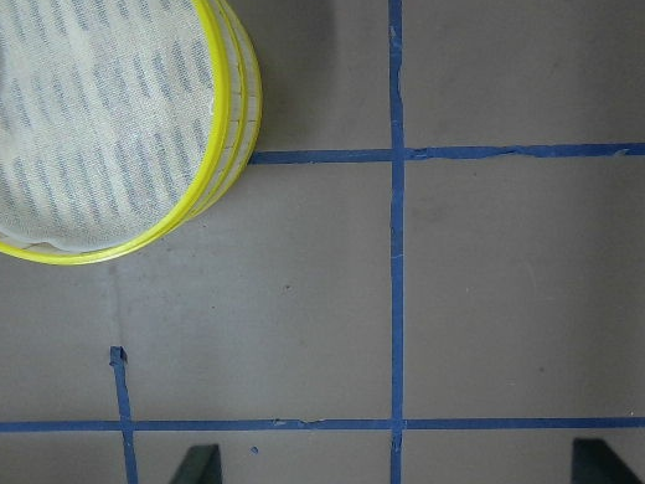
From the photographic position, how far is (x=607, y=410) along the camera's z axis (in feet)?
1.627

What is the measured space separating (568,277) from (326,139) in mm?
231

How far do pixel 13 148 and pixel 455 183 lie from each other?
319 mm

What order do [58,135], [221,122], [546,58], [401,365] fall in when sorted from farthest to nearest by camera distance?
[401,365], [546,58], [58,135], [221,122]

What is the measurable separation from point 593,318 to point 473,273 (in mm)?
111

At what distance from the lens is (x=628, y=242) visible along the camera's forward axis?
0.462m

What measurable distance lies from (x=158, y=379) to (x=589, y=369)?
0.380 m

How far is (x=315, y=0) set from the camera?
0.439 meters

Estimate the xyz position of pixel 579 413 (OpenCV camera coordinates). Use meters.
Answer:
(0.228, 0.152, 0.498)

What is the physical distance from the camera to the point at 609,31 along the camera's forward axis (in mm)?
427

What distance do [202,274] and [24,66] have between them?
204 millimetres

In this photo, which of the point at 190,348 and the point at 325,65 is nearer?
the point at 325,65

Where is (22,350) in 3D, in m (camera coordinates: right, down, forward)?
(-0.266, 0.097, 0.522)

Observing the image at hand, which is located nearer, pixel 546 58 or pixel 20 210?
pixel 20 210

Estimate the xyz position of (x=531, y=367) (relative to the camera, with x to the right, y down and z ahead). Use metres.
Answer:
(0.182, 0.110, 0.492)

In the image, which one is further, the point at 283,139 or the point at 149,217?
the point at 283,139

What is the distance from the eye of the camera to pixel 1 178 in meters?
0.388

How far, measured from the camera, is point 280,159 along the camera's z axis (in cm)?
46.8

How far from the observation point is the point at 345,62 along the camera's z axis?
17.61 inches

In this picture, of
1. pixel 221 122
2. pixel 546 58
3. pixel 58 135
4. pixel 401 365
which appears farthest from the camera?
pixel 401 365

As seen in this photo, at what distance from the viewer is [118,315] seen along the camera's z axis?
50.8 cm

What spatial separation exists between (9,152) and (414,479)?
42.4 centimetres

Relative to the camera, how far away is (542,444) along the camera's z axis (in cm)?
50.7
